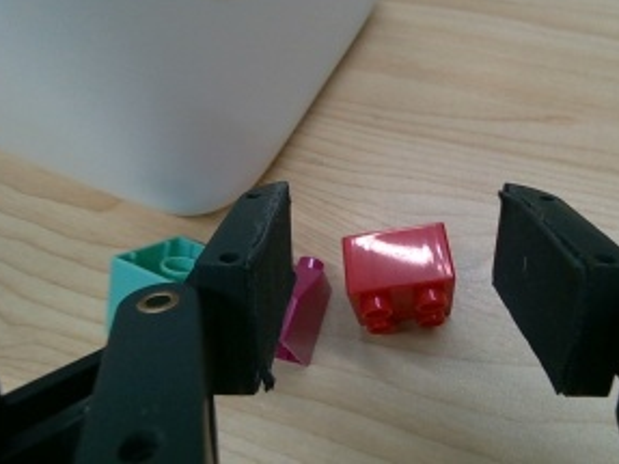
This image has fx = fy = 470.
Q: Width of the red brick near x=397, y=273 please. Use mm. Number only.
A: 30
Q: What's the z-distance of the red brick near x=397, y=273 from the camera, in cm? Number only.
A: 12.9
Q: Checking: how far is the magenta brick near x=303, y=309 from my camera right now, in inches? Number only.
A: 5.4
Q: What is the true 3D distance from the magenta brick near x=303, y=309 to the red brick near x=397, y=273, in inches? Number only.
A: 1.2
